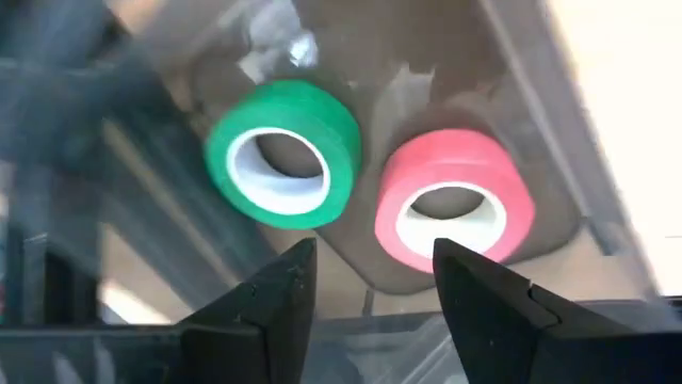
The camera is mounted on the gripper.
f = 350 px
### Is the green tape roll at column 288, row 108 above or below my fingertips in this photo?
above

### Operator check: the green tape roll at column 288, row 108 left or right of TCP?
left

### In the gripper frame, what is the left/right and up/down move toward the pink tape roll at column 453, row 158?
right: 0.031 m / up: 0.024 m

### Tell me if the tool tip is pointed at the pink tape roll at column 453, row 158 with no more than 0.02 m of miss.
no

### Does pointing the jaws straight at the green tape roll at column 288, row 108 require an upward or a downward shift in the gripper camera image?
up

